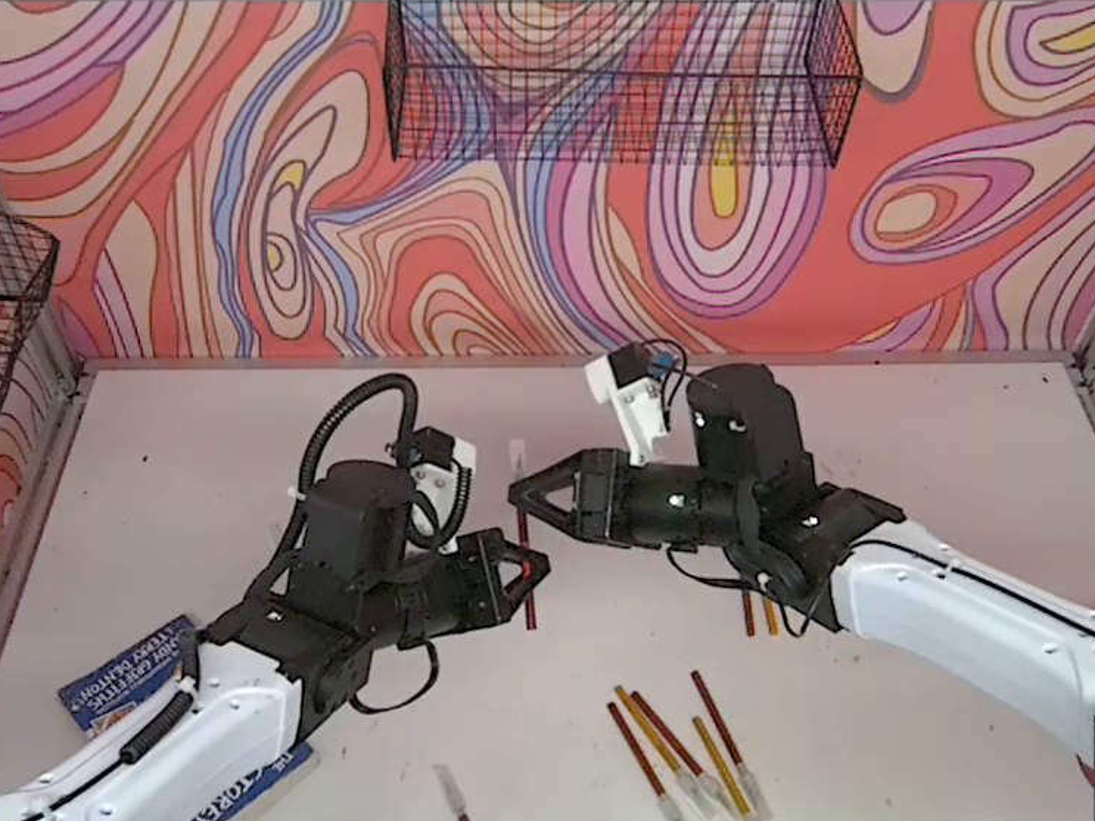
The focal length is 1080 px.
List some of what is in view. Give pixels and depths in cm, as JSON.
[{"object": "yellow knife centre group", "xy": [621, 692], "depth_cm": 96.6}, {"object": "red knife", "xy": [753, 789], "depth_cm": 90.6}]
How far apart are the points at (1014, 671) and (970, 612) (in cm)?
3.8
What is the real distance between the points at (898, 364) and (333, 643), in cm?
86.5
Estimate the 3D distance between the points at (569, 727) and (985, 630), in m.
0.460
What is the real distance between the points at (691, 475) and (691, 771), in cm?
31.0
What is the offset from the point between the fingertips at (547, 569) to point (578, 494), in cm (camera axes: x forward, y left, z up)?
-5.6, -2.1, 5.9
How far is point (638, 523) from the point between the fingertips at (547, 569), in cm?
10.6
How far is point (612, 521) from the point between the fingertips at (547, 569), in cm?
11.1
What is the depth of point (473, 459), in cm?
78.9
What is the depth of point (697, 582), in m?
0.748
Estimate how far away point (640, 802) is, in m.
0.908
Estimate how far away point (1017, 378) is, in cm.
122.4
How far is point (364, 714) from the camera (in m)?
0.708
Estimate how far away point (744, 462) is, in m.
0.681
